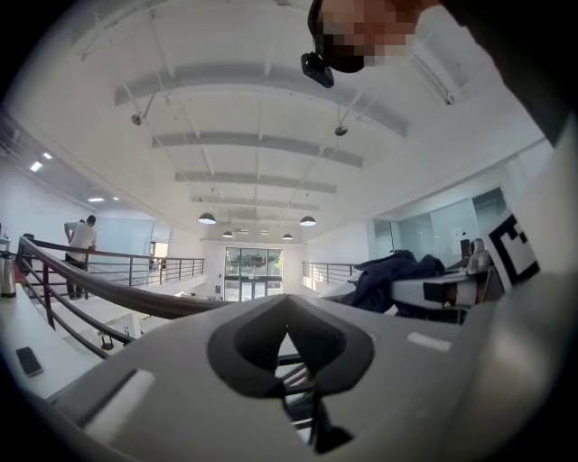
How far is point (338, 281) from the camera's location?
3693 mm

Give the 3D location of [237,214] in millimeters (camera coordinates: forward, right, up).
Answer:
(5063, -1949, 671)

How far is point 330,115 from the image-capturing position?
5.394ft

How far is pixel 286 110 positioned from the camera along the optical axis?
5.323 feet

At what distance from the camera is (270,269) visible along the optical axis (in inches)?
239.04

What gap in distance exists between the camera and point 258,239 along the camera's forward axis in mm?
5892

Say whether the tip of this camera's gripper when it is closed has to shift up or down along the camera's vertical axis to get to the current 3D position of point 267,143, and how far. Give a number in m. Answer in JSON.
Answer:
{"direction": "up", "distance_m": 1.631}

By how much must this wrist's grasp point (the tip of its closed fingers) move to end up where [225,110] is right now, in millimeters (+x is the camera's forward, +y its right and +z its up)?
(1410, -943, 1853)

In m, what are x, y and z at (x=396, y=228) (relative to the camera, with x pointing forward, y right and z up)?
(3.164, 2.959, 0.080)

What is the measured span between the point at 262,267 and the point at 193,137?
5.336 m

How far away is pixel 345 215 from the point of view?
3.330 meters

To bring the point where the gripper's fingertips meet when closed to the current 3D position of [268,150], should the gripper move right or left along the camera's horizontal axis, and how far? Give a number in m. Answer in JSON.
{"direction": "left", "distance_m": 0.367}

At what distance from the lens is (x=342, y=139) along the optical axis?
2106mm

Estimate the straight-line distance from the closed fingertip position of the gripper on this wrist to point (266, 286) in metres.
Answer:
6.386

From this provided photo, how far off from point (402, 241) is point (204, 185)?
569.6cm

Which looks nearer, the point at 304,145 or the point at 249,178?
the point at 304,145

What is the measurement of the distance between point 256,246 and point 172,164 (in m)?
4.445

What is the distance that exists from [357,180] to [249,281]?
5.645 meters

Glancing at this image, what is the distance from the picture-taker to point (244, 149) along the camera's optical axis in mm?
2193

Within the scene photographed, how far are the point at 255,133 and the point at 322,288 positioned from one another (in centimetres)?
466.8

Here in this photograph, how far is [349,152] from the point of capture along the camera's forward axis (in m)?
2.407

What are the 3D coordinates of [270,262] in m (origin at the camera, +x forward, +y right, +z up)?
(6.114, -0.824, -1.398)

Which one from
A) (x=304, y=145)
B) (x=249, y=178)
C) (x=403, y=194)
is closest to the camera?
(x=403, y=194)

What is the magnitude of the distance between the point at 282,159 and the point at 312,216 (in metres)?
2.842

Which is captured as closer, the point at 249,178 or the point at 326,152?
the point at 326,152

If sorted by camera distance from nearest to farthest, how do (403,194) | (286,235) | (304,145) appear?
(403,194), (304,145), (286,235)

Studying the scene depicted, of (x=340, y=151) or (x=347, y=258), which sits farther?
(x=347, y=258)
